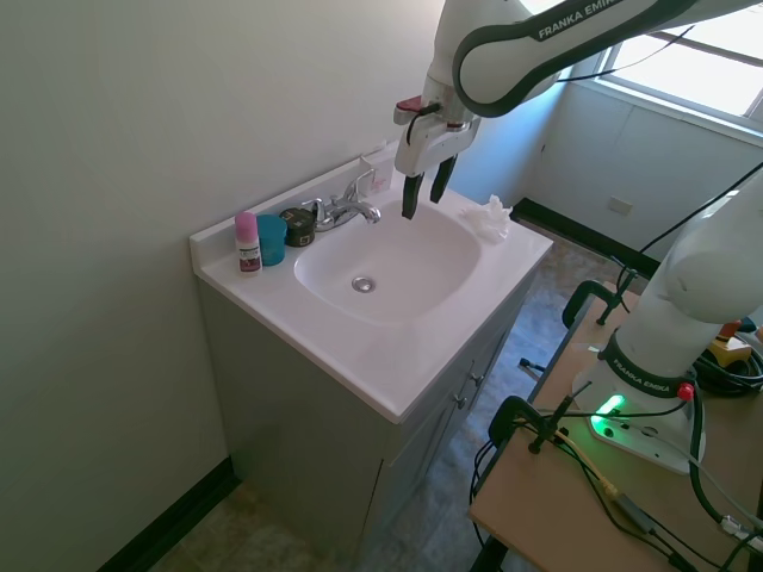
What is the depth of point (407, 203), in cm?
77.4
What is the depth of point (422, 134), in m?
0.66
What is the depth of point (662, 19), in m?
0.46
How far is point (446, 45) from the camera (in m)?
0.63
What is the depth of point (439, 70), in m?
0.65
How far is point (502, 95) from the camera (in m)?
0.54
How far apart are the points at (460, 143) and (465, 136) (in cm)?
1.5
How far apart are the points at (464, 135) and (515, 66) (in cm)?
25.1
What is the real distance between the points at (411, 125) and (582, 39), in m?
0.23
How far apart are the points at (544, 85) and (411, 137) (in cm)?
18.3
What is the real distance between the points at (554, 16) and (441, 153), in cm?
27.1
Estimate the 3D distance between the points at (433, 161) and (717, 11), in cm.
37.1
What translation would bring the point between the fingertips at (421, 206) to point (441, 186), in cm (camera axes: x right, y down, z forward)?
3.6, -3.7, 0.4
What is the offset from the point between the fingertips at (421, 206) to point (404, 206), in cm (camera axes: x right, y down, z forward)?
-3.2, 0.7, -4.1
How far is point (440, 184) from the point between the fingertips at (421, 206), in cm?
5.3
